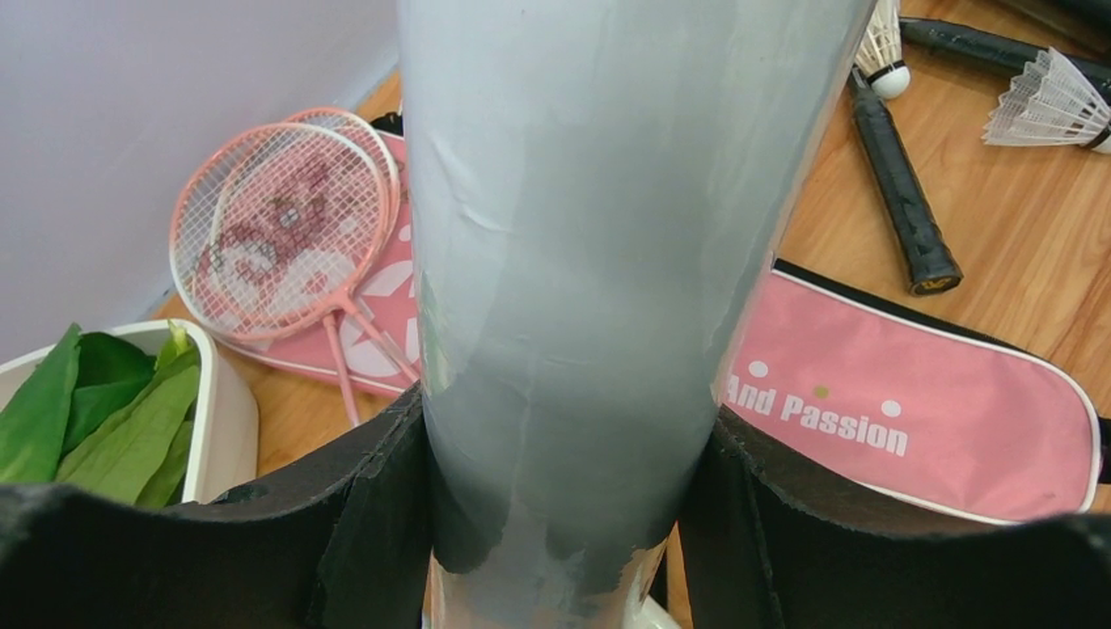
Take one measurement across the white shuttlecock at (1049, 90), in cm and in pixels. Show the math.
Real size ~ 6.1 cm
Edge pixels: (1046, 144), (1053, 49)
Apparent size = sqrt((1053 - 1046)**2 + (144 - 49)**2) = 95 px
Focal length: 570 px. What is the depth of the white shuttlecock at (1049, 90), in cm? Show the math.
Depth = focal length * real size / apparent size = 570 * 6.1 / 95 = 36.6 cm
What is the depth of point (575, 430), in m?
0.087
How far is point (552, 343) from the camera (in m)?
0.078
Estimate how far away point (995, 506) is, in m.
0.292
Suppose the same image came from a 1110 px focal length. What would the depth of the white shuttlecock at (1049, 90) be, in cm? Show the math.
Depth = focal length * real size / apparent size = 1110 * 6.1 / 95 = 71.3 cm
